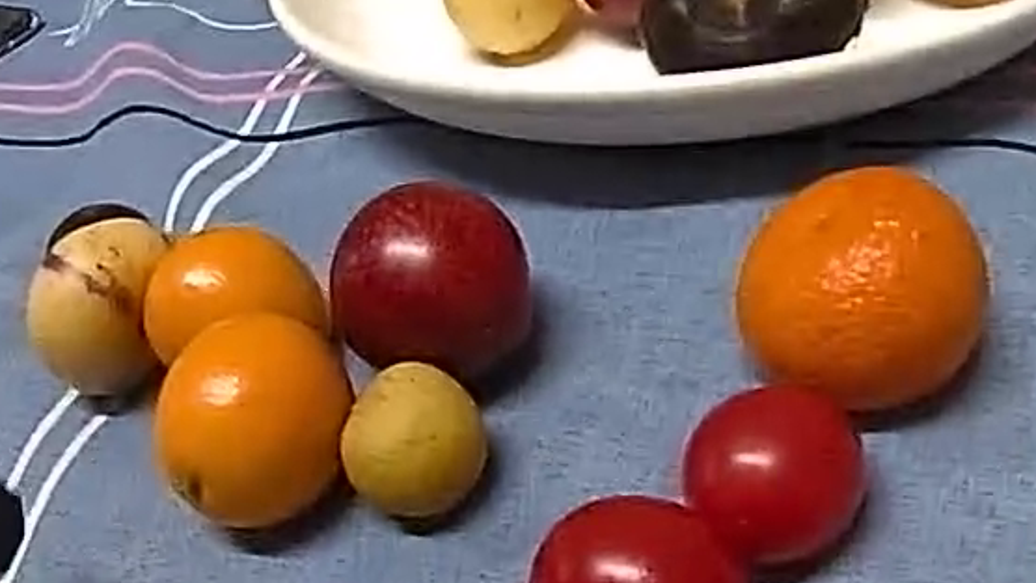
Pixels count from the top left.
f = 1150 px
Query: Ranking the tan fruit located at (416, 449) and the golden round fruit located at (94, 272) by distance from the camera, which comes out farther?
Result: The golden round fruit.
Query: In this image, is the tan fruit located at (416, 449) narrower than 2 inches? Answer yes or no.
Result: Yes.
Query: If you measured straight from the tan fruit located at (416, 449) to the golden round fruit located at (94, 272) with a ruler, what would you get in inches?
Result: Around 3.6 inches.
